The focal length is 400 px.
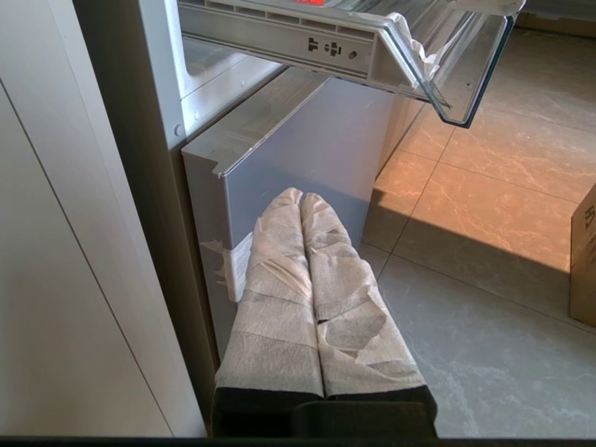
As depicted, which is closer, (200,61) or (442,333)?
(200,61)

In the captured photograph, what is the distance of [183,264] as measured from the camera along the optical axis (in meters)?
0.44

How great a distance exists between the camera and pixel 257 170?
390mm

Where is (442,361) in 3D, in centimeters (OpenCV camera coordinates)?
(37.8, 36.4, 108.9)

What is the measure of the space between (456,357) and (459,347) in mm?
32

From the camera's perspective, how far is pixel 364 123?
723 mm

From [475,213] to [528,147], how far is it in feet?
1.78

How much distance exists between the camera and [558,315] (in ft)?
3.98

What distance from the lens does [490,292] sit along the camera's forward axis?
1253mm

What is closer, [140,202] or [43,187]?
[43,187]

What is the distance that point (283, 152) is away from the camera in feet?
1.42

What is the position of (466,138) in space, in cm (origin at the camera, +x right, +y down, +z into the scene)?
(72.5, -36.7, 182.1)

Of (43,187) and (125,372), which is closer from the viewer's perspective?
(43,187)

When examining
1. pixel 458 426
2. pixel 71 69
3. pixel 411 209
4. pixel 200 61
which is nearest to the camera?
pixel 71 69

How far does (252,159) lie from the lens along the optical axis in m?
0.37

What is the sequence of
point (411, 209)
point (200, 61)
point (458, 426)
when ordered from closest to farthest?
point (200, 61), point (458, 426), point (411, 209)

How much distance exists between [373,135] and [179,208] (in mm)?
542

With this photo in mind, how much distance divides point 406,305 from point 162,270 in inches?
35.38

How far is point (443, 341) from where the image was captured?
1.13 m

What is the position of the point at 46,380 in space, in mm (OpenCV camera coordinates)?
(-216, 135, 326)

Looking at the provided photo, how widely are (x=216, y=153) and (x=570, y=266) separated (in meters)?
1.36

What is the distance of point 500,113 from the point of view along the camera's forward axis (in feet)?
6.52

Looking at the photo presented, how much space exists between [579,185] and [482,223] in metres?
0.50
